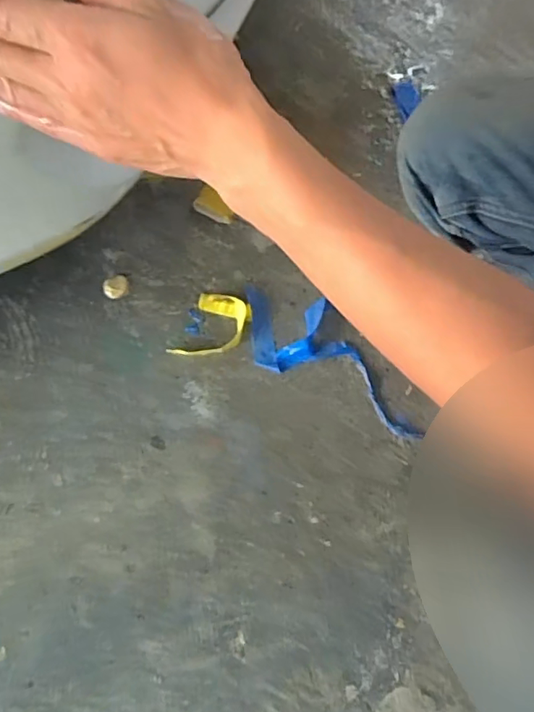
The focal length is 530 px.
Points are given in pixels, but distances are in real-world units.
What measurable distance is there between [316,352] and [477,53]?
1.711 ft

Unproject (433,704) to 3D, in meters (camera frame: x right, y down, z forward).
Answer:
(0.166, 0.348, 0.532)

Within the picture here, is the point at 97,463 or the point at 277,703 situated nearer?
the point at 277,703

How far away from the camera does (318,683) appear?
0.54m

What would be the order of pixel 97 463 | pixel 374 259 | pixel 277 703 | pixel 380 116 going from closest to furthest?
1. pixel 374 259
2. pixel 277 703
3. pixel 97 463
4. pixel 380 116

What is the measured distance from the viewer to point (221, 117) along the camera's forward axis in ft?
0.82

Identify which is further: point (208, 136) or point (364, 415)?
point (364, 415)

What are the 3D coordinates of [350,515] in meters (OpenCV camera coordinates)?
(0.094, 0.179, 0.598)

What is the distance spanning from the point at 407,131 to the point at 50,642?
23.93 inches

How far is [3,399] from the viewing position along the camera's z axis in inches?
25.26

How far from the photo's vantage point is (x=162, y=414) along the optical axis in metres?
0.64

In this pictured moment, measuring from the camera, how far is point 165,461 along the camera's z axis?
617 millimetres

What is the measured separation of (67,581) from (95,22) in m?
0.54

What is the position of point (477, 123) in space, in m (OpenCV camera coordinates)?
(0.164, -0.181, 0.416)

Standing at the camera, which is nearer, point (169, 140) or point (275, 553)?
point (169, 140)

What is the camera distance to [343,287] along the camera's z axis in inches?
10.15

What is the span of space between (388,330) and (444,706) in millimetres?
471

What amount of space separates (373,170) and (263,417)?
0.38m

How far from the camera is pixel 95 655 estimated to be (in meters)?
0.56

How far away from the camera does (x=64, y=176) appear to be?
407mm

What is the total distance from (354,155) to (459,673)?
0.64 m

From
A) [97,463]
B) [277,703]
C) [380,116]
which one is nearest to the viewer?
[277,703]

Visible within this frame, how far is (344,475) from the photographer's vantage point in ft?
2.00
